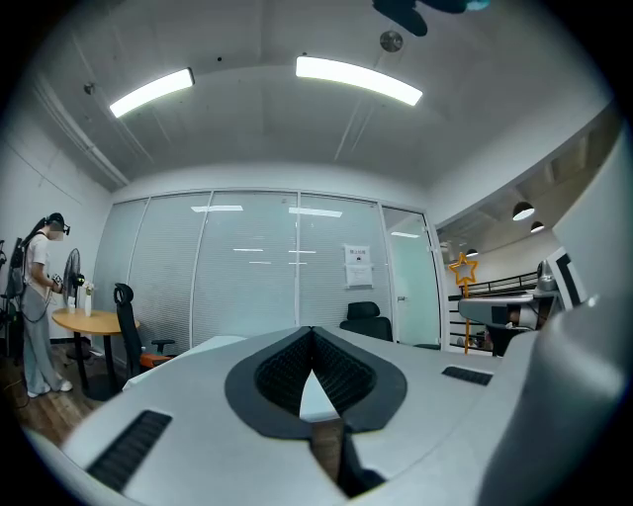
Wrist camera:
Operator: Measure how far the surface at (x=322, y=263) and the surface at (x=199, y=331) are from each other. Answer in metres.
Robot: Approximately 1.548 m.
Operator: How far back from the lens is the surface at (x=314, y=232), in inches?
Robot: Approximately 68.4 in.
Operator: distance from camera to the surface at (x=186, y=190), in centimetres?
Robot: Approximately 158.2 cm.
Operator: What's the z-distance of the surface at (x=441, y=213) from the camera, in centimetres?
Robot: Approximately 204.2 cm.
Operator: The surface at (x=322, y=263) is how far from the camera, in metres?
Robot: Approximately 1.658 m.
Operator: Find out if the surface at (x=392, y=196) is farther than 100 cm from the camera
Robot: Yes.
